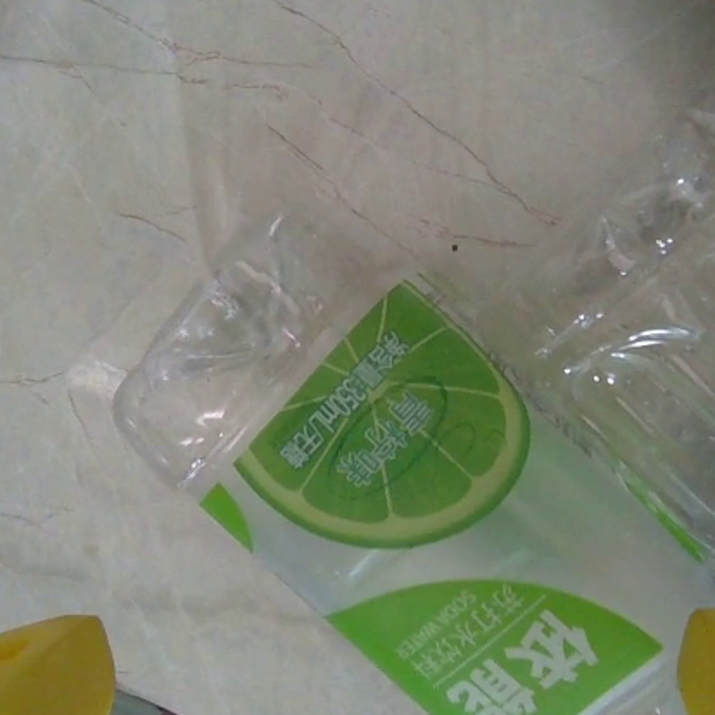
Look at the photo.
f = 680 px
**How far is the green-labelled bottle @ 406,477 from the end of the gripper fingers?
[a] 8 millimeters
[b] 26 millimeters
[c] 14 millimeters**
[b]

